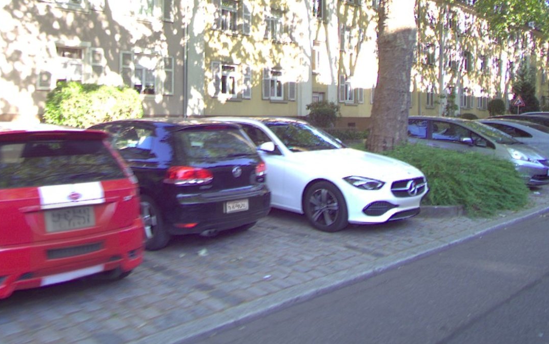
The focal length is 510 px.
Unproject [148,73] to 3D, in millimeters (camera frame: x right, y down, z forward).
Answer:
(-5108, -3810, 19917)

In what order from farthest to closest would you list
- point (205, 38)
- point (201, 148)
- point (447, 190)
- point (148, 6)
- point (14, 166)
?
point (205, 38) > point (148, 6) > point (447, 190) > point (201, 148) > point (14, 166)

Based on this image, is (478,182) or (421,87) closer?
(478,182)

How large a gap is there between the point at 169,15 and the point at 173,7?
0.36 meters

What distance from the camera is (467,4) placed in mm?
42728

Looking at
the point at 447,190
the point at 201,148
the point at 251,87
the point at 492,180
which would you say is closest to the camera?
the point at 201,148

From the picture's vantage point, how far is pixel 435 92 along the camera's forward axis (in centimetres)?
3935

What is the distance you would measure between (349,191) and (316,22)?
22.7 meters

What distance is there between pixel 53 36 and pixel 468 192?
1395 centimetres

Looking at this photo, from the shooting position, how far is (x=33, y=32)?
15827mm

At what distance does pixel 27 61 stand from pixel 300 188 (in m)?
12.6

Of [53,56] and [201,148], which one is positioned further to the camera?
[53,56]

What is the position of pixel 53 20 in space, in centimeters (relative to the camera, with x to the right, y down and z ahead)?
(-763, -501, 1634)

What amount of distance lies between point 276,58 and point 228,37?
3.48 meters

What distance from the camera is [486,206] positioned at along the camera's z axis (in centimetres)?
878

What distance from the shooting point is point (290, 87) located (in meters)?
26.7

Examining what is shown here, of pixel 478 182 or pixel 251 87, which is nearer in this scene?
pixel 478 182

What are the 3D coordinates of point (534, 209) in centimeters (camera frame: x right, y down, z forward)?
(424, 55, 937)

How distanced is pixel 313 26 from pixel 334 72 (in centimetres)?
302

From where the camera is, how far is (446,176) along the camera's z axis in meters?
8.78

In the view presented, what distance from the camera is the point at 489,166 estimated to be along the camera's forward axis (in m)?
9.50

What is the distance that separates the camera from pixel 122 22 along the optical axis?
18.4 metres

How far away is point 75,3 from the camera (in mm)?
17073
